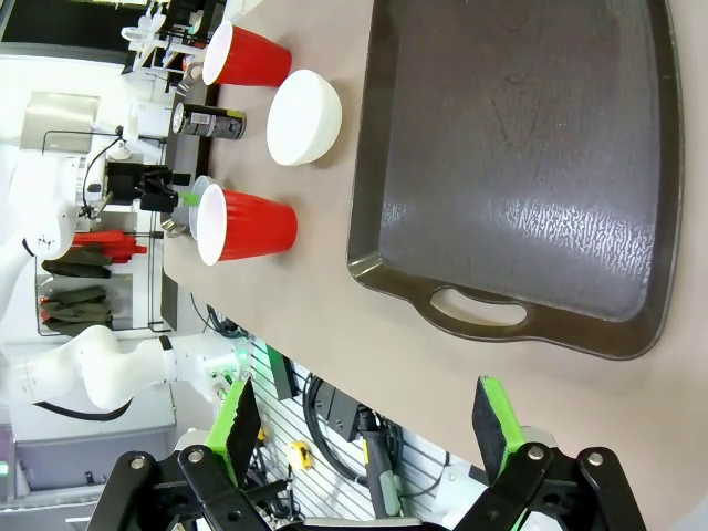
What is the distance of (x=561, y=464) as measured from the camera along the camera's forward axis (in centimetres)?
8.7

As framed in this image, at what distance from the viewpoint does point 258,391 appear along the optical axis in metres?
0.91

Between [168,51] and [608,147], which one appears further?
[168,51]

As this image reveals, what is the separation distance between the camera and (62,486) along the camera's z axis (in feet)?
10.35

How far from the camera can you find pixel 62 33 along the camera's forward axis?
232.4 centimetres

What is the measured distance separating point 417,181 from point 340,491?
599mm

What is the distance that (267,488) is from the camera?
650mm

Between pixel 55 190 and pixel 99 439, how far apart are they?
4209 mm

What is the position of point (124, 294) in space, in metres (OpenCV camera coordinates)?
(-2.293, 0.206, 3.538)

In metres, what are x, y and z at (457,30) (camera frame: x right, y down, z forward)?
(0.093, -0.220, 0.307)

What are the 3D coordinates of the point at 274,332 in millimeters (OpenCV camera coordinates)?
(-113, 82, 556)

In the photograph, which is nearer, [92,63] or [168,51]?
[168,51]

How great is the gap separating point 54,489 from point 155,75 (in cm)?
451.7

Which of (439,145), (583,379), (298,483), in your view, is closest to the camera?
(583,379)

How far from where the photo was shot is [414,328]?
1.189 feet

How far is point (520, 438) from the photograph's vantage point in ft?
0.31

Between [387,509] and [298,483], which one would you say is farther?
[298,483]

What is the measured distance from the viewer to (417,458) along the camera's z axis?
1.801 feet

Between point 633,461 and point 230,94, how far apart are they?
799mm

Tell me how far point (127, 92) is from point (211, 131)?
336.7 cm

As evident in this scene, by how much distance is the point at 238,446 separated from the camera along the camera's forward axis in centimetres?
10.9

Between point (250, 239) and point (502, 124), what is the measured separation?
0.30 metres

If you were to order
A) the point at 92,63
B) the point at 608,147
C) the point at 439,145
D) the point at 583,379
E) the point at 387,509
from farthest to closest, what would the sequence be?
the point at 92,63
the point at 387,509
the point at 439,145
the point at 583,379
the point at 608,147
